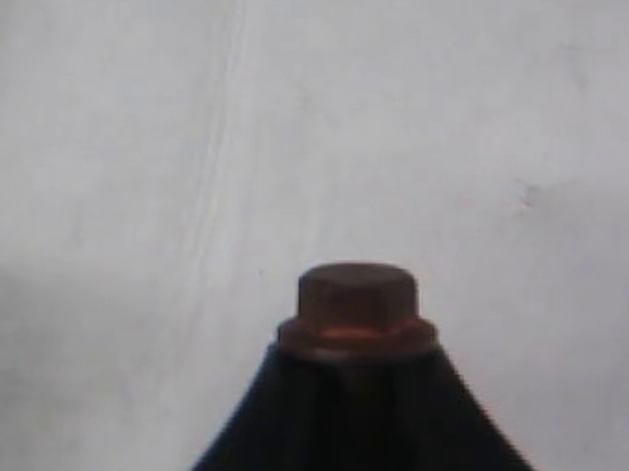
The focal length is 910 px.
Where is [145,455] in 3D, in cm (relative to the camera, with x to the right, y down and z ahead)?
(-6.6, 8.6, 37.3)

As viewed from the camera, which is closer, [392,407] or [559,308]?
[392,407]

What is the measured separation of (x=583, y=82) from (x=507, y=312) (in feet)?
0.36

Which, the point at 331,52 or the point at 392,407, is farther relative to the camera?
the point at 331,52

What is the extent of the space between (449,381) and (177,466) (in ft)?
0.95

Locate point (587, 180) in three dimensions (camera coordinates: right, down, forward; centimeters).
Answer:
(12.2, -2.4, 40.1)

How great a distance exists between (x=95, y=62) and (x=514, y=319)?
0.694 ft

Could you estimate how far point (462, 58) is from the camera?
0.40 m

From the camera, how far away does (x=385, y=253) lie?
39.1 cm

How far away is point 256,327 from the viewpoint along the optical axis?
0.38m

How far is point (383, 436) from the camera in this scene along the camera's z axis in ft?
0.35

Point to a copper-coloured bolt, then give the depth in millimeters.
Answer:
(357,305), 107 millimeters

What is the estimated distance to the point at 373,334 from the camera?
0.11 metres

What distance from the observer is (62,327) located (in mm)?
376

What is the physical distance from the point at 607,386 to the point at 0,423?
0.25 m

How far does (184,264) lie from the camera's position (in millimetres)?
383

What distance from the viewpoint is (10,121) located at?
0.38 m
